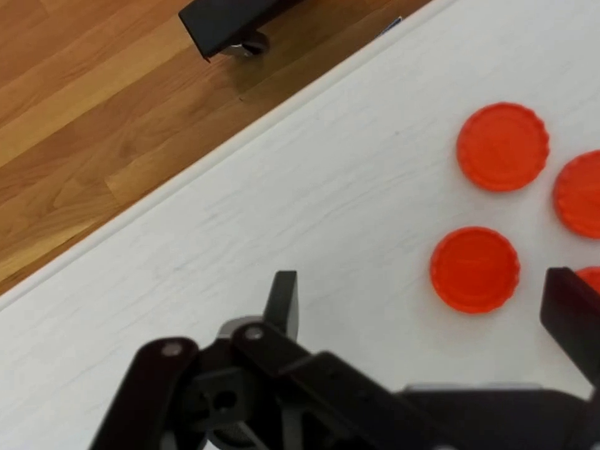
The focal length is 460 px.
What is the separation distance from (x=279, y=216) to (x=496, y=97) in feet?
0.294

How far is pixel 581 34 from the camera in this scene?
6.07 inches

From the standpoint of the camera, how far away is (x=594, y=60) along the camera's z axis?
0.154 m

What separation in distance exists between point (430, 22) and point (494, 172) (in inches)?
2.30

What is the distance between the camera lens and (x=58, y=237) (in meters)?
0.880

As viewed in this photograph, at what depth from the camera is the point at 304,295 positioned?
0.173m

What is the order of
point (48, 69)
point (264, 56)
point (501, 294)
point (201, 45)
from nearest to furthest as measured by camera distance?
point (501, 294)
point (201, 45)
point (264, 56)
point (48, 69)

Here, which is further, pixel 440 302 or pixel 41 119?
pixel 41 119

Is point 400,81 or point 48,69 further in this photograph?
point 48,69

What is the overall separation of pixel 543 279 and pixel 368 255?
0.065 meters

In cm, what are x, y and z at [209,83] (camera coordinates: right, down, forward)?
(-15.6, -24.5, 81.3)

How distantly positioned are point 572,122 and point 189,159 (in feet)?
2.420

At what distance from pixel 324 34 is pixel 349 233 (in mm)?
692

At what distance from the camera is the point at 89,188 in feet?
2.831

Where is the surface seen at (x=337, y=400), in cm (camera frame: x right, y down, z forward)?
(0.7, 3.2, 8.4)

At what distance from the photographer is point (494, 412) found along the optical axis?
86mm

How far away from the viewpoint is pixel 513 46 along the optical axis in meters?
0.158

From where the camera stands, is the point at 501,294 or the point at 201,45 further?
the point at 201,45

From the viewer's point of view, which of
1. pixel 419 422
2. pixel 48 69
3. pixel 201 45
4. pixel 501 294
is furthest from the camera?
pixel 48 69

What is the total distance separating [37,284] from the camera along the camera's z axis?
0.623 ft

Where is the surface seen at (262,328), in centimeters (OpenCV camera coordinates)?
(-0.9, 2.6, 11.7)

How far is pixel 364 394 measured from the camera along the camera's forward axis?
0.085 meters

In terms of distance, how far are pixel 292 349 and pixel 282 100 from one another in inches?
28.85
